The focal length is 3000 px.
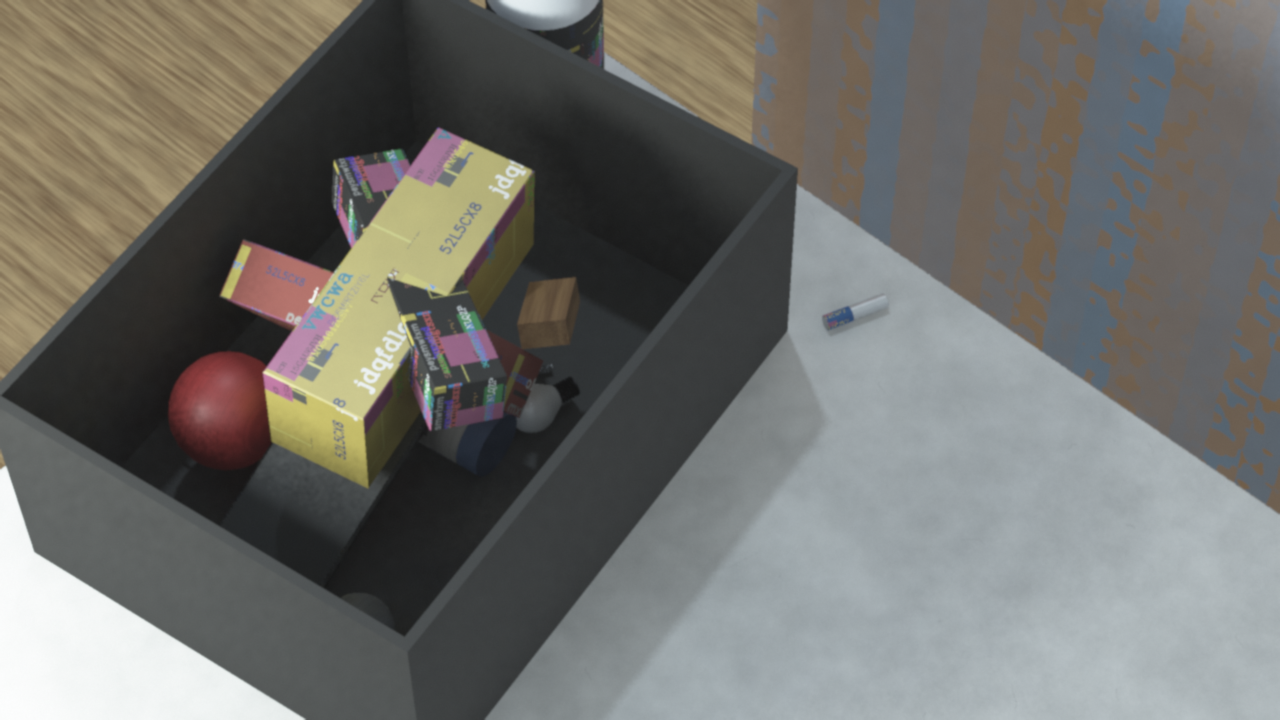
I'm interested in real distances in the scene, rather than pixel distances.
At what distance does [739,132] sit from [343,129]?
3.934 feet

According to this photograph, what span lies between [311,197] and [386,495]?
0.682ft

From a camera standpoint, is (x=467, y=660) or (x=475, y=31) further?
(x=475, y=31)

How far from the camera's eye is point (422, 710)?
5.527ft

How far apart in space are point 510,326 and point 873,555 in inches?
11.26

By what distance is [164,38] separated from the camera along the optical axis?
3168mm

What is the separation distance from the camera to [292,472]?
1.826m

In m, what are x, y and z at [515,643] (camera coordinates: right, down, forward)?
(-0.074, 0.168, 1.770)

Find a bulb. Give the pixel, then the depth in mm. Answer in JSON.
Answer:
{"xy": [545, 404], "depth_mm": 1880}

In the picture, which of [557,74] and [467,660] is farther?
[557,74]

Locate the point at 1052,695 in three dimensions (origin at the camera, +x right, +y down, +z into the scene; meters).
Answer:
(0.247, 0.201, 1.796)

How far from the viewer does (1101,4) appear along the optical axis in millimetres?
2080

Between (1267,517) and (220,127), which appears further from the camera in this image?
(220,127)

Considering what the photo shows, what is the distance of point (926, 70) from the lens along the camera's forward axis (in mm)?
2280

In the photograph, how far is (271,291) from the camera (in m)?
1.831

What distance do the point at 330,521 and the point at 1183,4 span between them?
679 mm

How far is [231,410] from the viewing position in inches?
71.06

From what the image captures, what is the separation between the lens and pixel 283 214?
1916 mm

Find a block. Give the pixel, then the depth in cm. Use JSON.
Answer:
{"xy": [549, 313], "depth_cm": 181.2}
